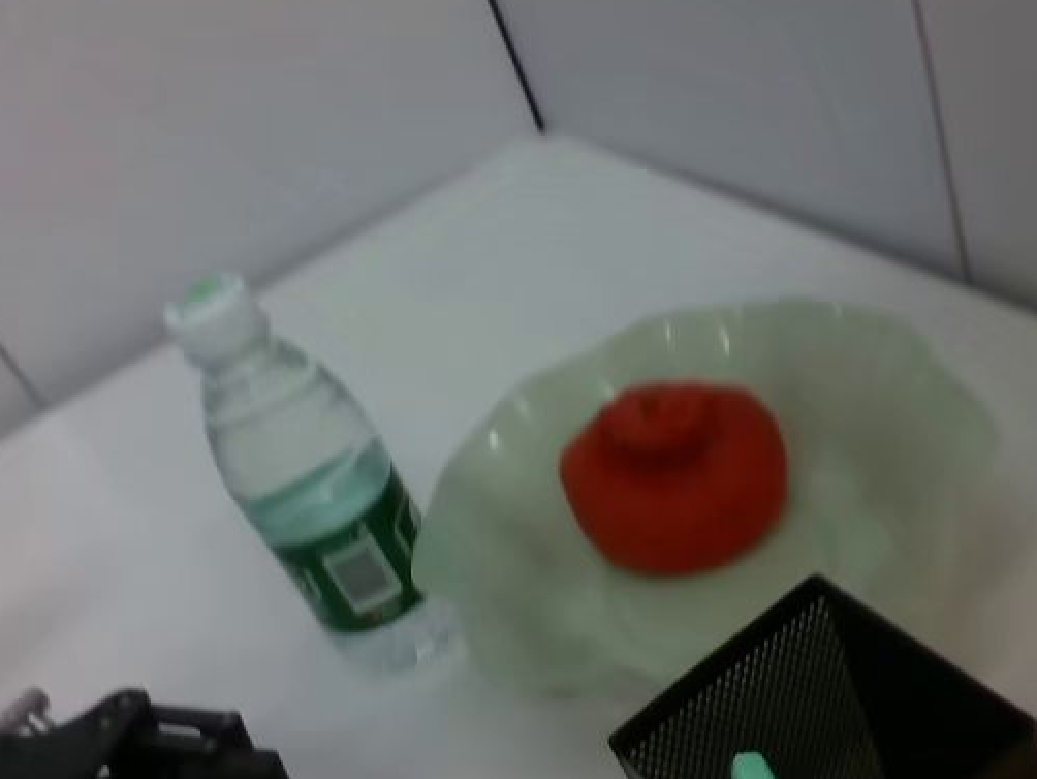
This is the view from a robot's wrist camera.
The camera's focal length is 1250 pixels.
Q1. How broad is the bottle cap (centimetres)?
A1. 2.9

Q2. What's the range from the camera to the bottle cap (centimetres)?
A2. 43.4

